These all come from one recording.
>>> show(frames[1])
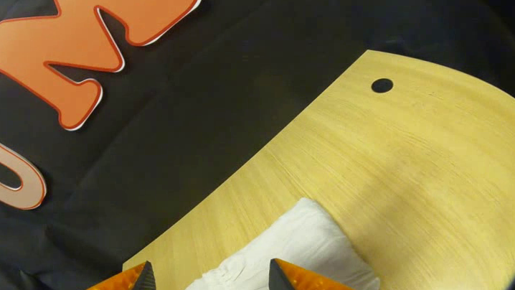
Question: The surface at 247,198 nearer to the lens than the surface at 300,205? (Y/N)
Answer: N

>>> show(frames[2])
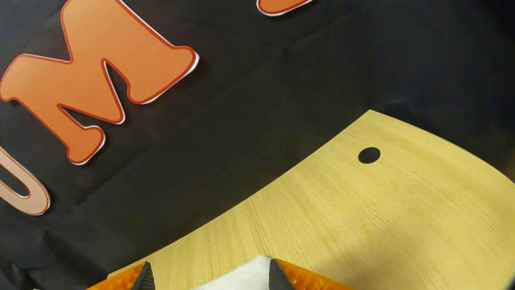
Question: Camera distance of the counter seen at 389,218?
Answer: Approx. 36 centimetres

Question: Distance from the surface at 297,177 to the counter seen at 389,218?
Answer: Approx. 30 centimetres

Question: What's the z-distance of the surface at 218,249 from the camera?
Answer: Approx. 54 centimetres

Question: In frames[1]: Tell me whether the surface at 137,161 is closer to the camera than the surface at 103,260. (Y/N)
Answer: Y

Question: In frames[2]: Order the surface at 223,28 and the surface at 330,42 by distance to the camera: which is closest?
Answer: The surface at 223,28

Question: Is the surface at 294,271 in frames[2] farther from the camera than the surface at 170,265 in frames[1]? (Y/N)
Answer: N

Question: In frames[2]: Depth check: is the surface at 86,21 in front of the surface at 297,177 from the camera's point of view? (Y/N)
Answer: Y

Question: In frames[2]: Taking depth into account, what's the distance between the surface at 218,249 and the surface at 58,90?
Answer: Approx. 57 centimetres

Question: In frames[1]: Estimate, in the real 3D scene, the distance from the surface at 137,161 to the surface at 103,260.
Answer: Approx. 47 centimetres

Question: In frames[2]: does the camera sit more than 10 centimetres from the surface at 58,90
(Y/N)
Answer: Y

